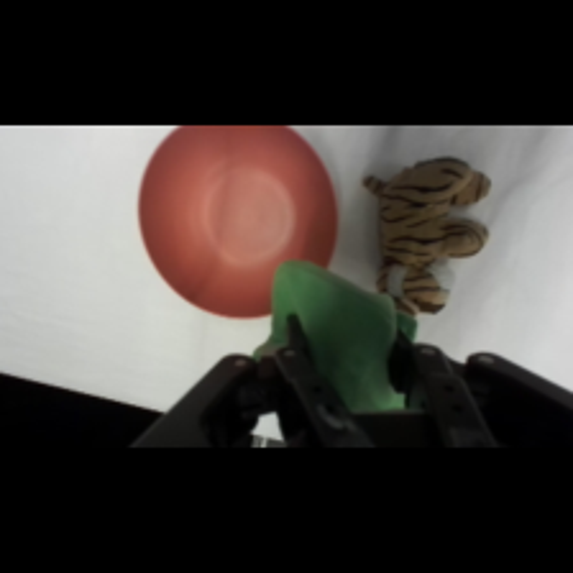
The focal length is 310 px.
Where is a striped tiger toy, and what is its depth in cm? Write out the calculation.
Position in the image: (428, 231)
Opposite edges: (424, 162), (442, 304)
Size in pixels = √((442 − 424)² + (304 − 162)²) = 143 px
Real size ≈ 12.0 cm
Depth = focal length × real size / size in pixels = 310 × 12.0 / 143 = 26.0 cm
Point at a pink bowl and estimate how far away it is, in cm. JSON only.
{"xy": [236, 218], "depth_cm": 32.0}
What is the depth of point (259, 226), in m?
0.320
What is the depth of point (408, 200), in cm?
25.2
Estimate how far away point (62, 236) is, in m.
0.355
